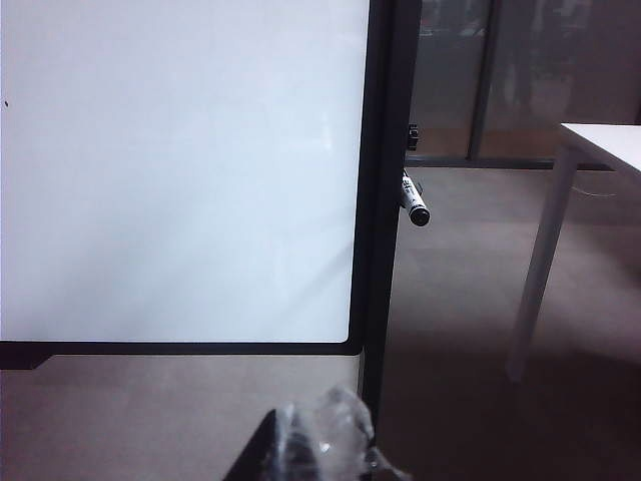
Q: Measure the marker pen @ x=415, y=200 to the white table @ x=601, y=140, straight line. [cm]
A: 80.4 centimeters
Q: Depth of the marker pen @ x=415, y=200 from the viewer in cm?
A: 37.2 centimeters
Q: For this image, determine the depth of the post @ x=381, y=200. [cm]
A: 39.8 centimeters
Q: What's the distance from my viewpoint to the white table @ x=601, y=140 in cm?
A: 96.8 centimeters
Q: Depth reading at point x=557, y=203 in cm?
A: 114.1 centimeters
